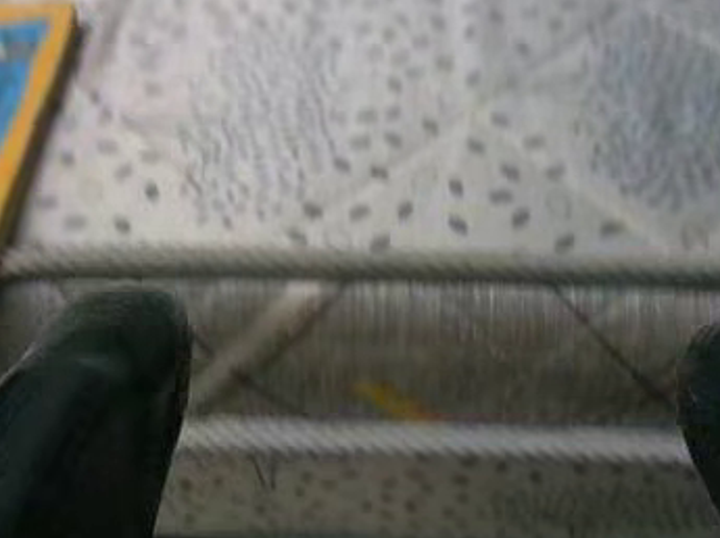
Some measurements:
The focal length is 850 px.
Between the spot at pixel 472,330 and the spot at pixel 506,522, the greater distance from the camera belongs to the spot at pixel 506,522.
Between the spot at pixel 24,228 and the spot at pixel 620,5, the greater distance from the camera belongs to the spot at pixel 620,5.
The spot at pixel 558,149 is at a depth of 33 centimeters.
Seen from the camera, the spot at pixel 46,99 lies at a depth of 35 centimeters.
